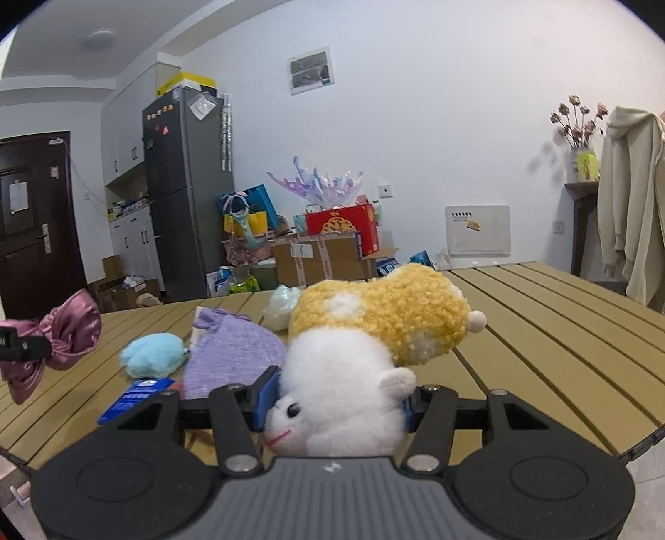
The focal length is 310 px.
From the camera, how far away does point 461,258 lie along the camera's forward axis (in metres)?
1.926

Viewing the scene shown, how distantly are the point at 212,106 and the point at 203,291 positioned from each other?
1516 millimetres

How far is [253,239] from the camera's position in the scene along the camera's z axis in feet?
6.787

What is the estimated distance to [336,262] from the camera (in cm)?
160.6

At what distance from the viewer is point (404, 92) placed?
5.617ft

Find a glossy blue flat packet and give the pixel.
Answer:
[135, 396]

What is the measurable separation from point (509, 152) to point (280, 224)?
1.727 meters

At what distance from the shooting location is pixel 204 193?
2.056 meters

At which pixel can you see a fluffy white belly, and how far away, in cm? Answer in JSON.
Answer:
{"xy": [357, 353], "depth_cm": 11.6}

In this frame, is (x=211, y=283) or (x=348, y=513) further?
(x=211, y=283)

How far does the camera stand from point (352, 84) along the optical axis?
180.2cm

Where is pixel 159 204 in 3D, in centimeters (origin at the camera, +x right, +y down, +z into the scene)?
(-137.1, -75.3, 205.2)

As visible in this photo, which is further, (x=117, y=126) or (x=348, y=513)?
(x=117, y=126)

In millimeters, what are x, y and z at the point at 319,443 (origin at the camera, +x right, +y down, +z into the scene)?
(-5, 46, 93)

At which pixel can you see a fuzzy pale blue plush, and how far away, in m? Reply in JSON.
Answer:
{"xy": [151, 355], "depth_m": 0.305}

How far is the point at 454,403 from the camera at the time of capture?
0.085m

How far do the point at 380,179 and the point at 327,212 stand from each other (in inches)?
21.15

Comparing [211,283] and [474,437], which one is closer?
[474,437]

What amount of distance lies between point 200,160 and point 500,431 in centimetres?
244.5

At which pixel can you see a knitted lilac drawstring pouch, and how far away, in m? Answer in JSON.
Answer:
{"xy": [232, 353], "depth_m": 0.231}

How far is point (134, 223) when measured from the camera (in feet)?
8.566
